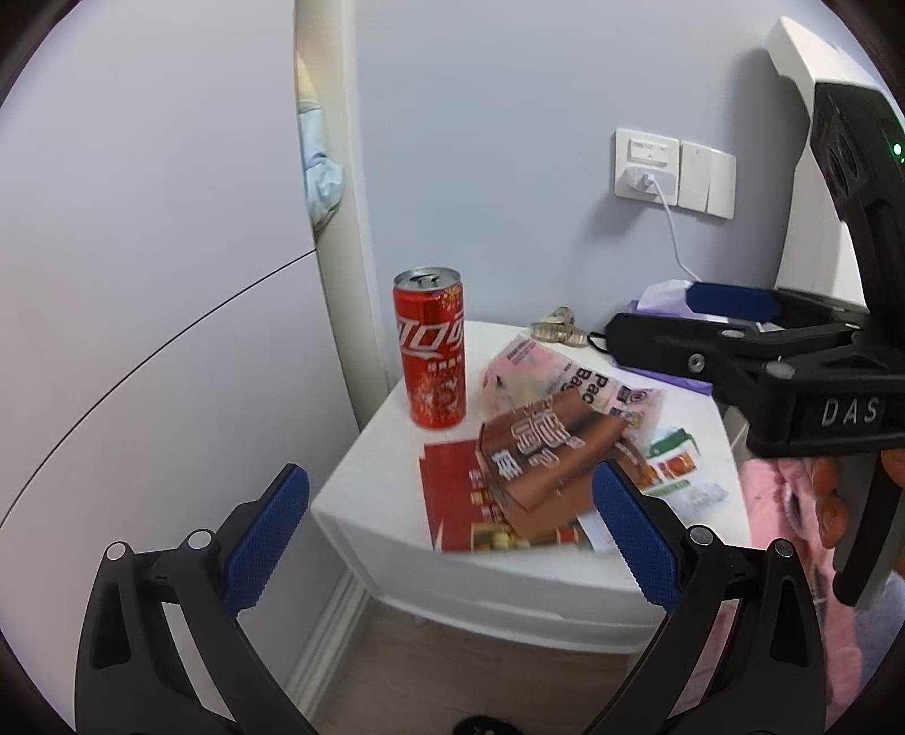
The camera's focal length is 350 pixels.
Q1. Say which is more distant from the camera: the pink packet or the opened red soda can.
A1. The more distant is the pink packet.

Q2. Say which is more distant from the camera: the hair clip or the crumpled brown wrapper.
A2. The more distant is the hair clip.

Q3. Say which is more distant from the camera: the wall socket or the small white bedside table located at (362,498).
A3. The more distant is the wall socket.

Q4. Teleop here, how wide is the opened red soda can so I can set the jaws?
A4. I'd say 55 millimetres.

Q5. Along its longest axis, how long is the opened red soda can?
A5. 150 millimetres or so.

Q6. What distance separates the wall socket located at (650,160) from the red leaflet located at (452,485)?
A6. Best guess: 424 millimetres.

